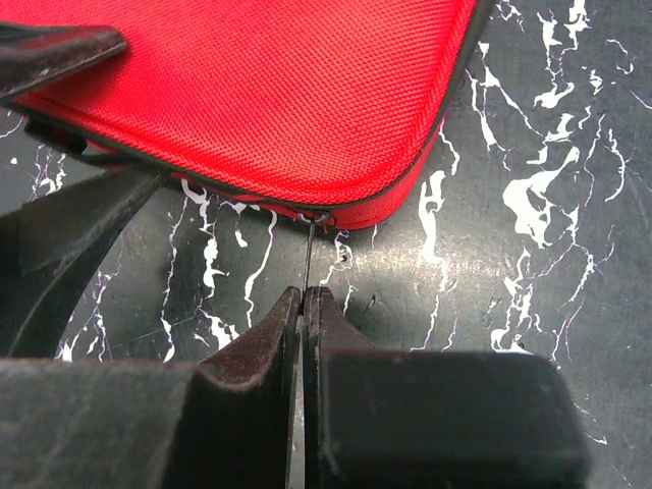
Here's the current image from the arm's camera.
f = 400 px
### Checking: how far is the spot at column 151, row 259 from my camera right now?
A: 4.7in B: 9.6in
B

### whether the spot at column 282, row 273 is farther from the viewer than the spot at column 152, row 88
A: Yes B: No
A

### Would you say the spot at column 137, row 235 sits under 6.5in away from the camera?
A: Yes B: No
B

### depth check: the spot at column 345, row 171 vs the spot at column 166, row 249, which is farther
A: the spot at column 345, row 171 B: the spot at column 166, row 249
B

### What's the distance from my viewpoint to the spot at column 371, row 80?
A: 21.2in B: 10.6in C: 42.4in D: 5.3in
D

### What's the length of the vector from the spot at column 152, row 88 to the spot at column 166, row 249?
A: 0.7in B: 1.3in C: 4.7in D: 2.5in
C

